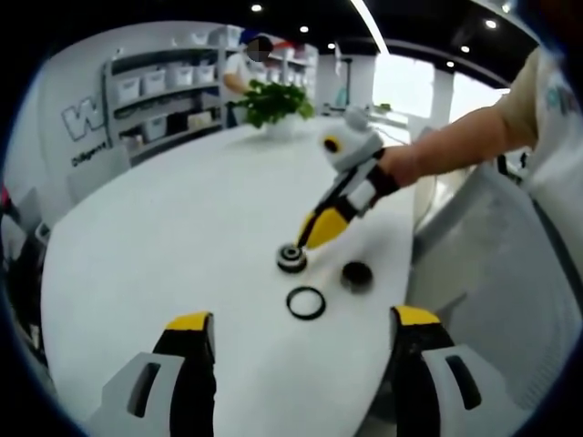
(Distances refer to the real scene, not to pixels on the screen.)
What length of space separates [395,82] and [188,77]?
15.118 feet

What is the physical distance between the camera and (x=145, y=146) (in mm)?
1394

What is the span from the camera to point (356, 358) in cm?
16.1

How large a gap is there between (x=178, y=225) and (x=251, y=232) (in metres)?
0.163

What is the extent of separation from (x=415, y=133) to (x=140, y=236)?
17.712ft

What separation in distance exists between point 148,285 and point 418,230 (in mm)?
473

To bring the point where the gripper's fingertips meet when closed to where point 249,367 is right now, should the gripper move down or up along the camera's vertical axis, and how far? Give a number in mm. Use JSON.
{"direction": "down", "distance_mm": 88}

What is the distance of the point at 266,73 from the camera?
2455 millimetres

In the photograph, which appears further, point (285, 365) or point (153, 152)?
point (153, 152)

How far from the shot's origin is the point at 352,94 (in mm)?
4143

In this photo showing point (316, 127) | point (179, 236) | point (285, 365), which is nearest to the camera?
point (285, 365)

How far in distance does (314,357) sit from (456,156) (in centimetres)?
32.2

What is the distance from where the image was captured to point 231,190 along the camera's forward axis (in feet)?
1.440

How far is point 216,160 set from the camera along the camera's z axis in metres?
0.629

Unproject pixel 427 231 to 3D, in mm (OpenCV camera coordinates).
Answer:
(233, 15, 292)

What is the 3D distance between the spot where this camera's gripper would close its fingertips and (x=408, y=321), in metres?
0.065

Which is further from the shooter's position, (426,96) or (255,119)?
(426,96)

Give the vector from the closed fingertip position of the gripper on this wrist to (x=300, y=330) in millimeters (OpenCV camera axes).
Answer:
(-1, 59, 75)

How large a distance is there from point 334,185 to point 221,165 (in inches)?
18.26

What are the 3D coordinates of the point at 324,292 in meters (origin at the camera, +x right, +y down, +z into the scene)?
(0.034, 0.086, 0.230)

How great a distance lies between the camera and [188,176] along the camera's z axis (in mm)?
530

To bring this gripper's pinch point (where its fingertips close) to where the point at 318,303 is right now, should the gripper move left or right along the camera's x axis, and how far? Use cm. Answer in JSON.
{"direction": "right", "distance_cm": 2.1}

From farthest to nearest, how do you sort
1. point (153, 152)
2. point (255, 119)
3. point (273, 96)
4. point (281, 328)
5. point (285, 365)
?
point (153, 152), point (255, 119), point (273, 96), point (281, 328), point (285, 365)

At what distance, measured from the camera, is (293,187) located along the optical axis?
17.70 inches

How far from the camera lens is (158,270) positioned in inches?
9.56

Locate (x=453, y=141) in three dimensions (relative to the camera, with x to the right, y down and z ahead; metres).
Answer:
(0.225, -0.119, 0.194)

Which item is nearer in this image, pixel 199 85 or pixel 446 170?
pixel 446 170
